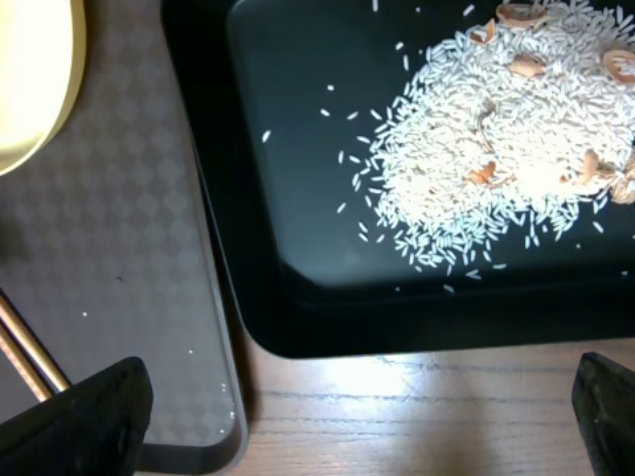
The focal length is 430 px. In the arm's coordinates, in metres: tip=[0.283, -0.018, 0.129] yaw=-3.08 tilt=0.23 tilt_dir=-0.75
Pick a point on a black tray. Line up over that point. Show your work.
Black tray: pixel (335, 299)
Going straight down, the gripper lands at: (396, 234)
Gap right in the picture ≈ -0.034 m
Gap up in the picture ≈ -0.041 m
Picture right, in the arm's axes = (cos(yaw), sin(yaw)) = (cos(-3.08), sin(-3.08)) = (-0.998, -0.062)
Picture up, in the arm's axes = (-sin(yaw), cos(yaw)) = (0.062, -0.998)
Move = gap right · picture right + gap up · picture up = -0.034 · (-0.998, -0.062) + (-0.041) · (0.062, -0.998) = (0.031, 0.043) m
Target = tip + move = (0.283, -0.018) + (0.031, 0.043) = (0.314, 0.025) m
Distance to move = √(0.031² + 0.043²) = 0.053 m
Lined up before the move (within 0.02 m)? 0.053 ≥ 0.02, so no
